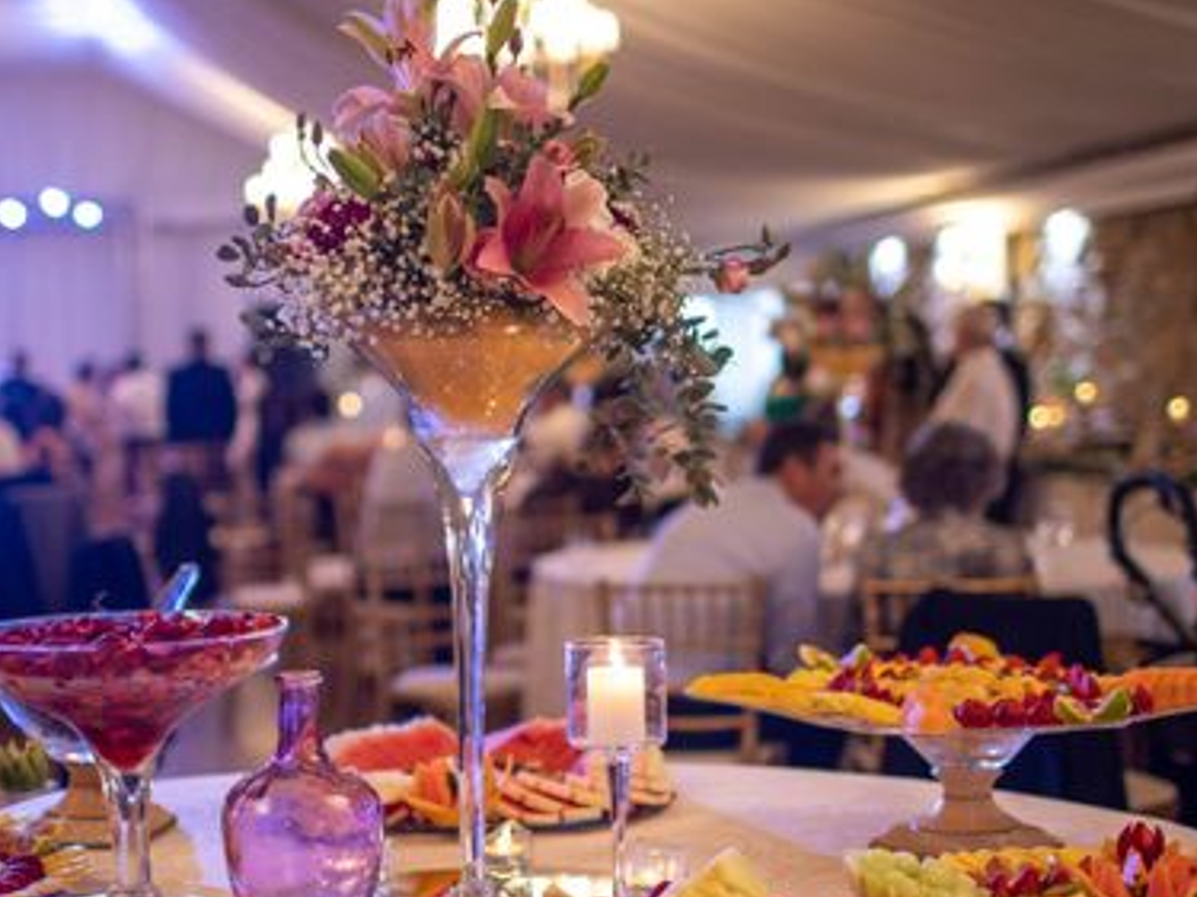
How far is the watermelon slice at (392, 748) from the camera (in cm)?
252.7
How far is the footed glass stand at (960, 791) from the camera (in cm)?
207.6
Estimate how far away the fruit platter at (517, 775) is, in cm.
235.4
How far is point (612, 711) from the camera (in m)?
1.938
